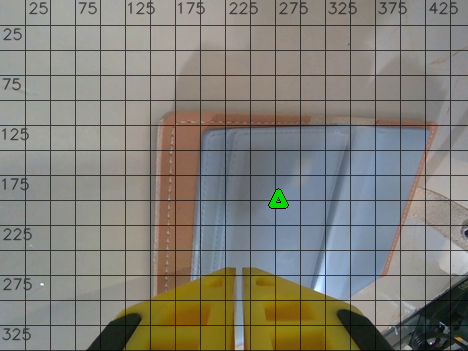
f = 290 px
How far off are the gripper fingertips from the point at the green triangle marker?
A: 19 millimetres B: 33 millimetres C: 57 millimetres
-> B
